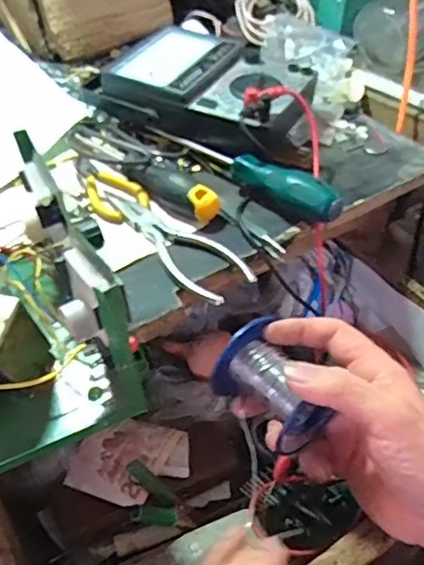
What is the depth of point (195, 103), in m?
0.48
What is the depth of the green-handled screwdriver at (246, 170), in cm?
45.6
